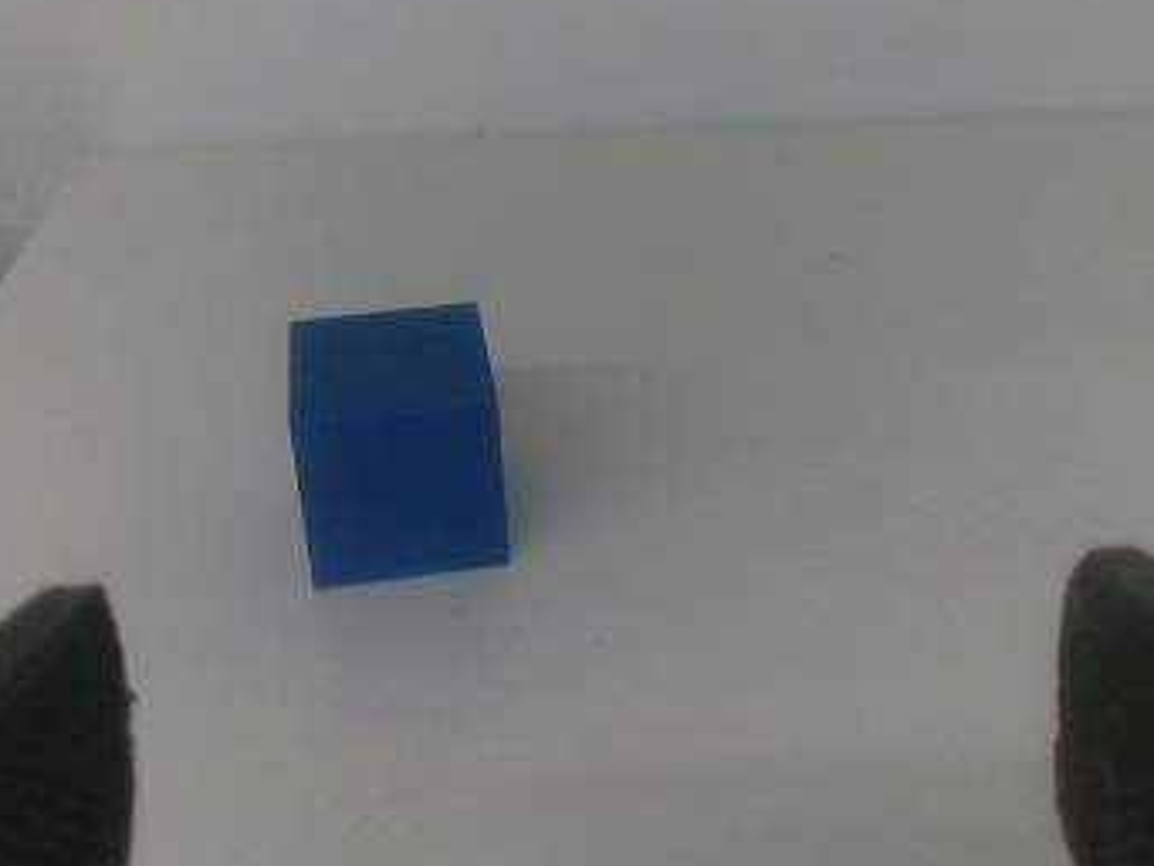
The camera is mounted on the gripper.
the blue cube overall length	6.7 centimetres
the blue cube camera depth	36.0 centimetres
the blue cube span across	4.7 centimetres
